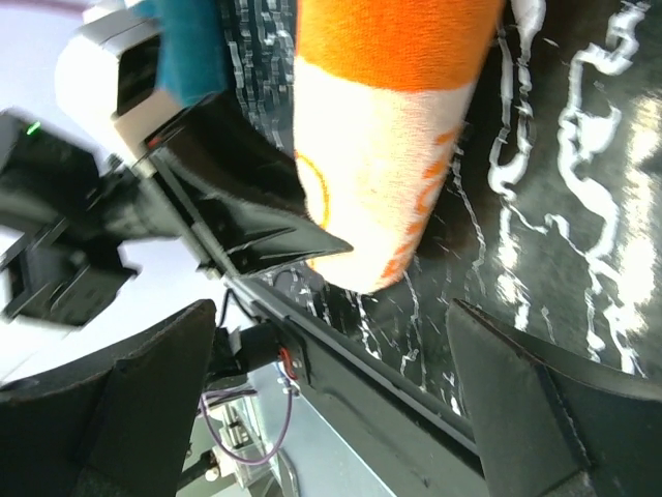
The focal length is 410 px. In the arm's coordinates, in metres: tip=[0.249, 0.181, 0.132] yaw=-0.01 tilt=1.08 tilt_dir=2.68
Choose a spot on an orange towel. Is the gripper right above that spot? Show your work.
Orange towel: pixel (387, 71)
Going straight down, the gripper lands at: (537, 234)
Offset right in the picture: about -0.033 m
Offset up in the picture: about 0.076 m
Picture right, in the arm's axes = (cos(yaw), sin(yaw)) = (cos(-0.01), sin(-0.01)) = (1.000, -0.010)
Picture up, in the arm's axes = (-sin(yaw), cos(yaw)) = (0.010, 1.000)
Move = offset right * picture right + offset up * picture up = -0.033 * (1.000, -0.010) + 0.076 * (0.010, 1.000) = (-0.032, 0.076) m
Goal = tip + move = (0.249, 0.181) + (-0.032, 0.076) = (0.217, 0.257) m
Length of the move = sqrt((-0.032)^2 + 0.076^2) = 0.082 m
Lined up (within 0.02 m)? 0.082 >= 0.02, so no
